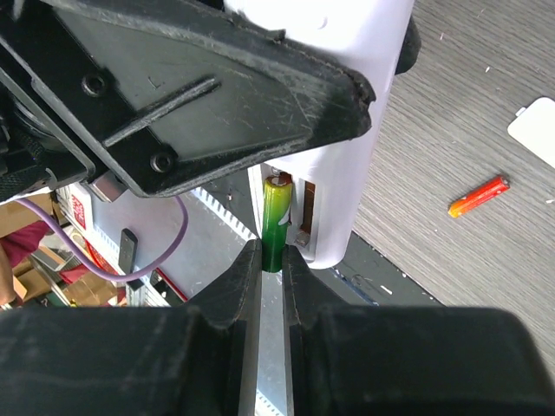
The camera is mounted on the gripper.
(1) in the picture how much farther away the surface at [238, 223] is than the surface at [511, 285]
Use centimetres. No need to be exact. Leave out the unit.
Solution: 17
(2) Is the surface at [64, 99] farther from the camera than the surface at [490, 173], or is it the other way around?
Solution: surface at [490, 173]
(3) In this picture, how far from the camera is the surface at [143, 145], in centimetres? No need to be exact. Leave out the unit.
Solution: 11
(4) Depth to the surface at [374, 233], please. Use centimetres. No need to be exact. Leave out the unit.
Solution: 31
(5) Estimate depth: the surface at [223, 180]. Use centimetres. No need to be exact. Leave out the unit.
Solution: 40
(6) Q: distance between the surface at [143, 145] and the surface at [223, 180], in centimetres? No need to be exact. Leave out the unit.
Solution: 30
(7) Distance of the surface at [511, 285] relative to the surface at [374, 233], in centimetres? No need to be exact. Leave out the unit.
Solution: 11
